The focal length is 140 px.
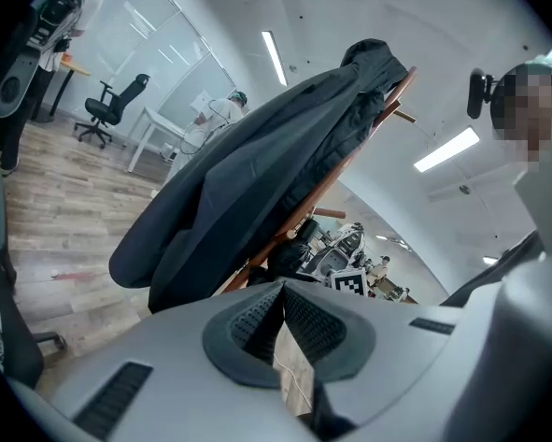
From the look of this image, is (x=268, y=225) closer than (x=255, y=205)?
No

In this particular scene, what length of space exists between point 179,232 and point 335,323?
20.5cm

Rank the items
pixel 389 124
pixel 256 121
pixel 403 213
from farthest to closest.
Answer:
pixel 403 213
pixel 389 124
pixel 256 121

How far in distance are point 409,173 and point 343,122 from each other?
11.731 ft

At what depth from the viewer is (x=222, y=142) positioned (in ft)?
0.567

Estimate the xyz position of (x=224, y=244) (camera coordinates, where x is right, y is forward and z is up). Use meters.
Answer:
(-0.095, 0.253, -0.044)

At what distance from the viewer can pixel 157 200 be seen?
0.191 metres

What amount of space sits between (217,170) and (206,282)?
0.788ft

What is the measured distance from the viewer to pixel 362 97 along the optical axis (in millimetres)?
248

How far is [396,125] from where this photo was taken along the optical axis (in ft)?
5.962

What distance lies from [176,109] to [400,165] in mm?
5216

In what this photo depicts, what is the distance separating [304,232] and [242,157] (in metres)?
0.230

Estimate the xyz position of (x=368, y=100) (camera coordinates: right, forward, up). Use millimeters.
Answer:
(231, 243, 301)

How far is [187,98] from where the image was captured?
2242 millimetres

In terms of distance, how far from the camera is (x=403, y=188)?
8.342 feet

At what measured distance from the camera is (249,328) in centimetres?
7.3

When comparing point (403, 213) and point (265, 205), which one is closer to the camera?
point (265, 205)

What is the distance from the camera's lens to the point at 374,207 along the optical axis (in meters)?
2.966

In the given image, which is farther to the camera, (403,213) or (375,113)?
(403,213)

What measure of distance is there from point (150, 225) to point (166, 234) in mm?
36

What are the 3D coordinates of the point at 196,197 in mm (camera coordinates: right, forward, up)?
(-109, 179, 31)

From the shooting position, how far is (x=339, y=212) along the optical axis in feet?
1.091

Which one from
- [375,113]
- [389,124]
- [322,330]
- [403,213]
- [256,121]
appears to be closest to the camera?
[322,330]
